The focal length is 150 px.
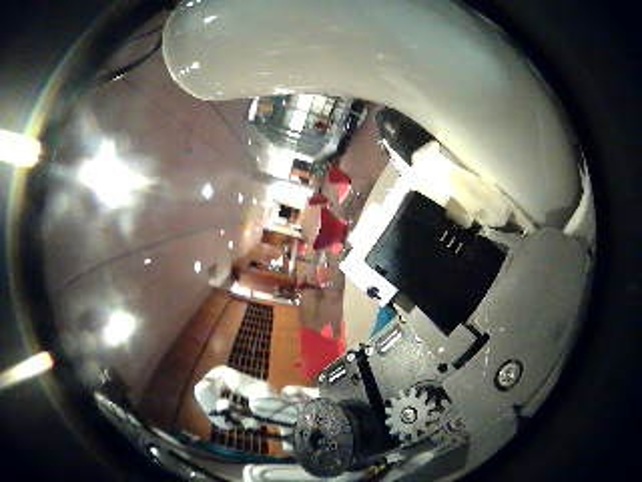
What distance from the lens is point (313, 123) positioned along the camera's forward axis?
3.76m

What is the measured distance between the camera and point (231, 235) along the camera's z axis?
4.46m

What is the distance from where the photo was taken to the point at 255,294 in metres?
4.75

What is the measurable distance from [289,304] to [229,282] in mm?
2327

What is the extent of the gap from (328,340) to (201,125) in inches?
150.96

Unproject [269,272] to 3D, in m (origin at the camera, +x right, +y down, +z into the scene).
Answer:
(-1.892, 1.321, 5.463)

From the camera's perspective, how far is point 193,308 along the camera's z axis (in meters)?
2.85

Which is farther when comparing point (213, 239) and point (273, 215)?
point (273, 215)

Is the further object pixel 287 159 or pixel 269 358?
pixel 287 159

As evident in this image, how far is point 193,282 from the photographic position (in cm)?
285.4

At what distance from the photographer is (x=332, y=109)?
336.4 centimetres

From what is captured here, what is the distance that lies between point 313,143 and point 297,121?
832mm

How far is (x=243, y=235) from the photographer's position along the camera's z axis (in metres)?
5.38

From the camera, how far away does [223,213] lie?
3733mm

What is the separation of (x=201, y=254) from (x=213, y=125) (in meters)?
2.93

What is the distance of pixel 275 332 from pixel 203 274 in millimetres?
2407

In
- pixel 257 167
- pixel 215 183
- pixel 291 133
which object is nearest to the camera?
pixel 215 183

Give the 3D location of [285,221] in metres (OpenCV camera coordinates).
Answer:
(-1.363, -0.609, 5.936)

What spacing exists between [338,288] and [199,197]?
10.975 ft

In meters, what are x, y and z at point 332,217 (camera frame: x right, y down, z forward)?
(0.135, -0.216, 1.680)

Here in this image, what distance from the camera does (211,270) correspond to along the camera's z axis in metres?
3.63

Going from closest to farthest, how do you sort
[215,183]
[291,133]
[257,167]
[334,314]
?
[334,314]
[215,183]
[291,133]
[257,167]

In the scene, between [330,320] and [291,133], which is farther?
[291,133]
